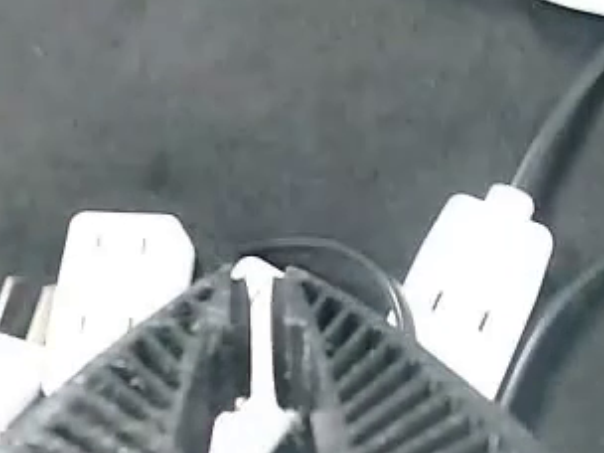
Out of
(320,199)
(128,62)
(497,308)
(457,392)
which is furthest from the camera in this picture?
(128,62)

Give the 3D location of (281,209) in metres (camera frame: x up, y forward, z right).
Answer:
(0.005, 0.252, -0.006)

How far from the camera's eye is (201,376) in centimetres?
11.3

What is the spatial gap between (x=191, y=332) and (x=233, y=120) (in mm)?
154

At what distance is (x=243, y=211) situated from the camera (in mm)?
253

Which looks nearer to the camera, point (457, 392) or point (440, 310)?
point (457, 392)

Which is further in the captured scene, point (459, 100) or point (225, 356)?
point (459, 100)

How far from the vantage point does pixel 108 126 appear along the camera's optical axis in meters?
0.270

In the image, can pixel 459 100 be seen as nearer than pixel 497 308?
No

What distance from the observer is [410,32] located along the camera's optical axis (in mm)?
269

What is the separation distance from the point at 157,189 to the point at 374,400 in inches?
6.44

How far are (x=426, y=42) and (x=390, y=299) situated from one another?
3.43 inches

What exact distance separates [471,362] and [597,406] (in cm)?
3.7

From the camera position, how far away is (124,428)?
99mm

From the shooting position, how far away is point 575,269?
234mm

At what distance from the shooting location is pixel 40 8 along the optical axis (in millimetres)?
290

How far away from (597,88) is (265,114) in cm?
9.6

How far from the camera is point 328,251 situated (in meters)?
0.245

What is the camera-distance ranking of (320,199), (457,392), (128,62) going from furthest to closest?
(128,62)
(320,199)
(457,392)

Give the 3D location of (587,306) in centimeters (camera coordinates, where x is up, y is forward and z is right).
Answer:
(-2.1, 23.0, 7.3)

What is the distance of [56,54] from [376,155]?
10.7cm

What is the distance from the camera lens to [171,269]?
0.754ft

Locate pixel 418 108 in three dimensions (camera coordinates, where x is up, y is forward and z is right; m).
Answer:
(0.034, 0.259, 0.034)
